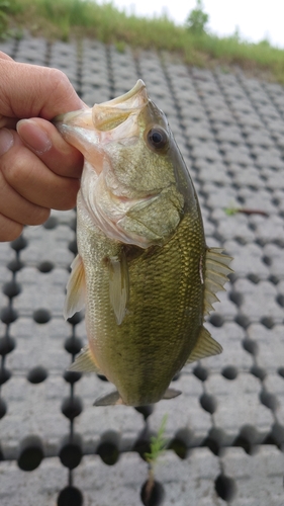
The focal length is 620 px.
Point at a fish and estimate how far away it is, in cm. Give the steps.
Position in the image: (138, 252)
Opposite edges: (123, 94), (154, 401)
Apparent span = √((154 - 123)² + (401 - 94)²) = 309 px
Physical span ≈ 12.0 cm
Depth = focal length · physical span / apparent span = 620 · 12.0 / 309 = 24.1 cm
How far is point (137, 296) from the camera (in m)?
0.239
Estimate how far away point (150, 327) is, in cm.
24.3
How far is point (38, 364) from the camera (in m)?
0.339
